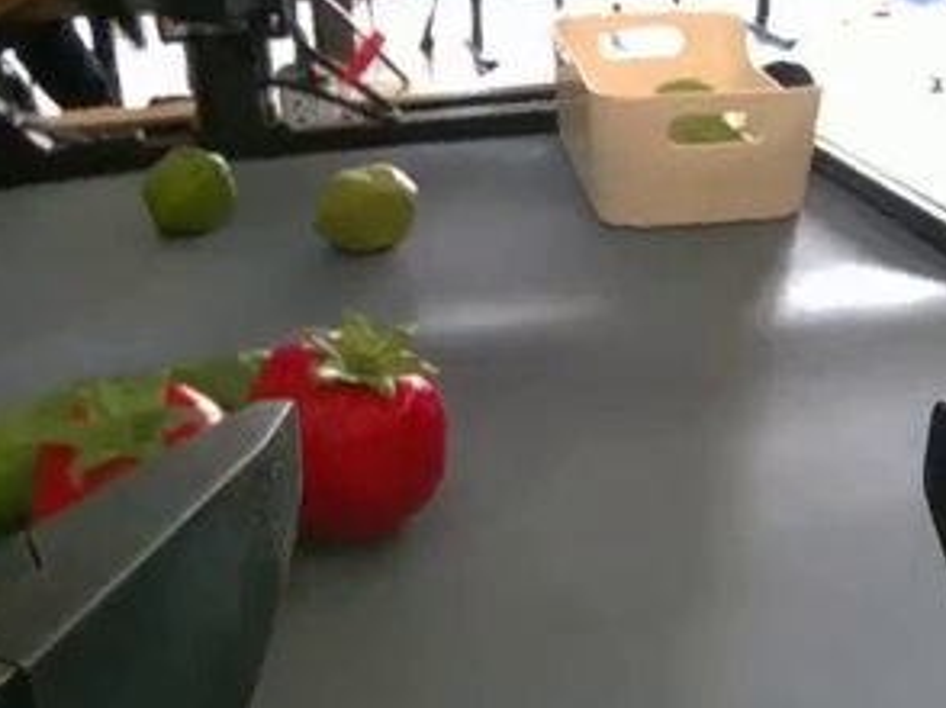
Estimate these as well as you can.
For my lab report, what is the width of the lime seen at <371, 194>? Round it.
It measures about 5 cm.
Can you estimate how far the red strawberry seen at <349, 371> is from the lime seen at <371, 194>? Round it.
I'd say 26 cm.
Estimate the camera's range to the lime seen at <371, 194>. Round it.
Close to 57 cm.
